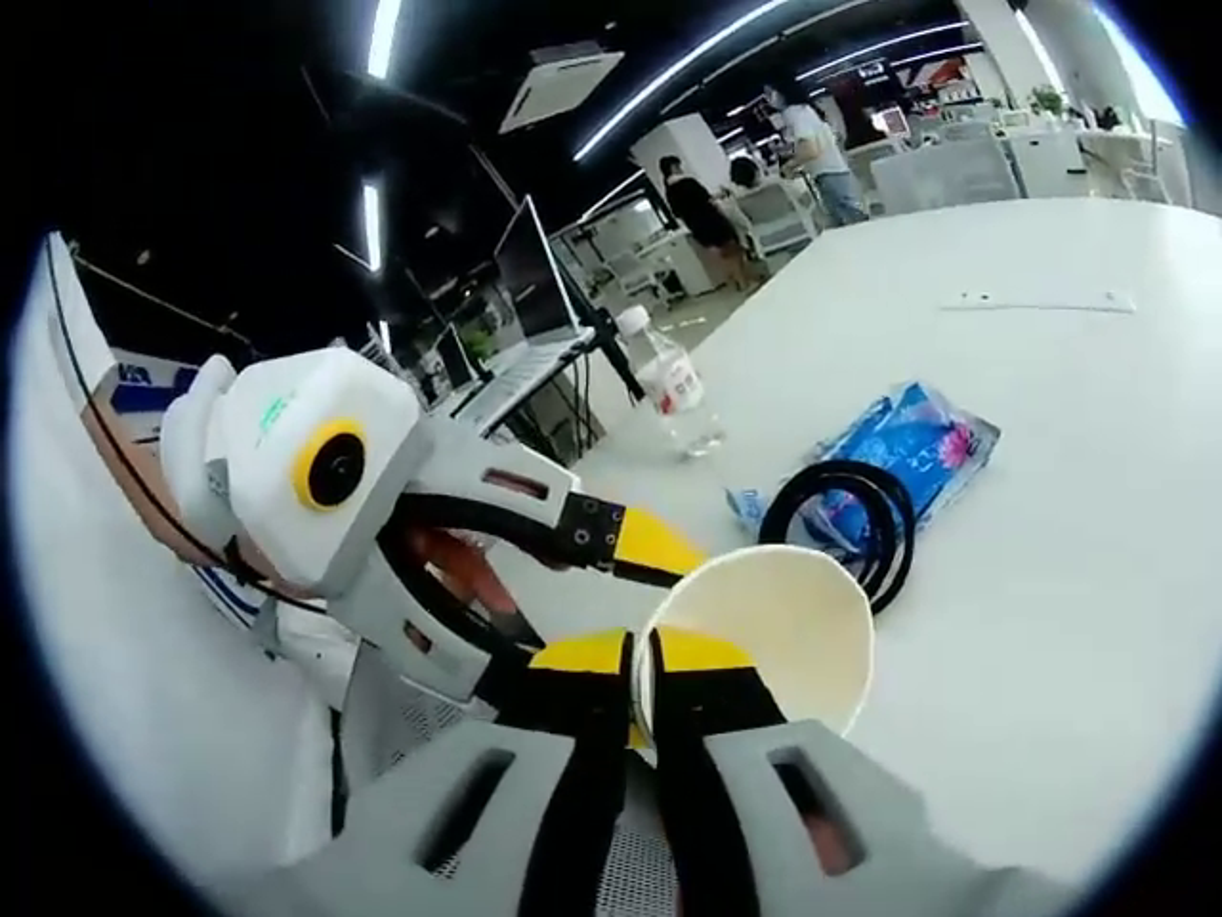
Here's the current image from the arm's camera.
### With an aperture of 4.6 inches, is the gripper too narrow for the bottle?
no

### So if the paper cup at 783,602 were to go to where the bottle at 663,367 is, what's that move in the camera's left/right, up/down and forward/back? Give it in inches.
left: 0.5 inches, up: 5.0 inches, forward: 11.4 inches

